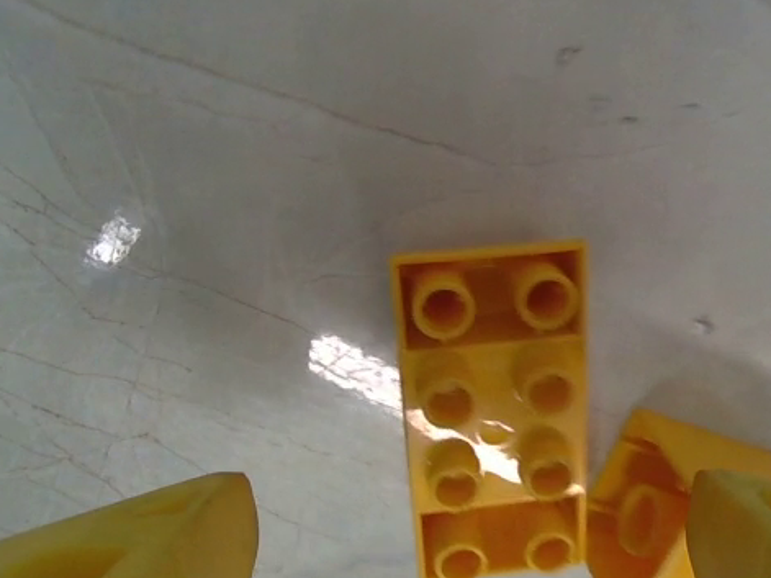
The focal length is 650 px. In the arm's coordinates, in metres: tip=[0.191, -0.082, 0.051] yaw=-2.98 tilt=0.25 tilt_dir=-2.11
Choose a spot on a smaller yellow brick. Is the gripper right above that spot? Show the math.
Smaller yellow brick: at (647, 523)
Where the gripper would land: (455, 451)
Error right in the picture ≈ 0.036 m
Error up in the picture ≈ -0.019 m
Picture right, in the arm's axes = (cos(yaw), sin(yaw)) = (cos(-2.98), sin(-2.98)) = (-0.987, -0.161)
Picture up, in the arm's axes = (-sin(yaw), cos(yaw)) = (0.161, -0.987)
Move = error right × picture right + error up × picture up = 0.036 × (-0.987, -0.161) + (-0.019) × (0.161, -0.987) = (-0.039, 0.013) m
New position = tip + move = (0.191, -0.082) + (-0.039, 0.013) = (0.152, -0.069) m
Length of the move = √((-0.039)² + 0.013²) = 0.041 m
Lined up (within 0.02 m)? 0.041 ≥ 0.02, so no
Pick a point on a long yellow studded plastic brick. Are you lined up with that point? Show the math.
Long yellow studded plastic brick: at (488, 410)
Where the gripper would land: (455, 451)
Error right in the picture ≈ 0.006 m
Error up in the picture ≈ 0.007 m
Picture right, in the arm's axes = (cos(yaw), sin(yaw)) = (cos(-2.98), sin(-2.98)) = (-0.987, -0.161)
Picture up, in the arm's axes = (-sin(yaw), cos(yaw)) = (0.161, -0.987)
Move = error right × picture right + error up × picture up = 0.006 × (-0.987, -0.161) + 0.007 × (0.161, -0.987) = (-0.005, -0.008) m
New position = tip + move = (0.191, -0.082) + (-0.005, -0.008) = (0.186, -0.090) m
Length of the move = √((-0.005)² + (-0.008)²) = 0.009 m
Lined up (within 0.02 m)? 0.009 < 0.02, so yes
